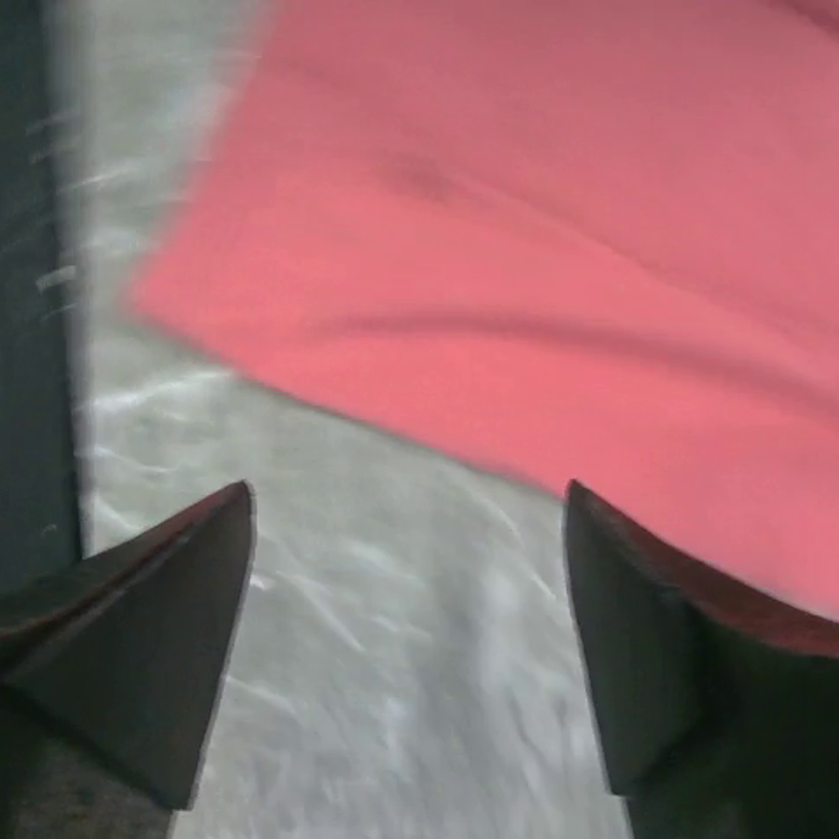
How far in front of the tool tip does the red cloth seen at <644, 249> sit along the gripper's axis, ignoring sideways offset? About 13.9cm along the axis.
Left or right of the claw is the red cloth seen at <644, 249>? Right, judging by the image.
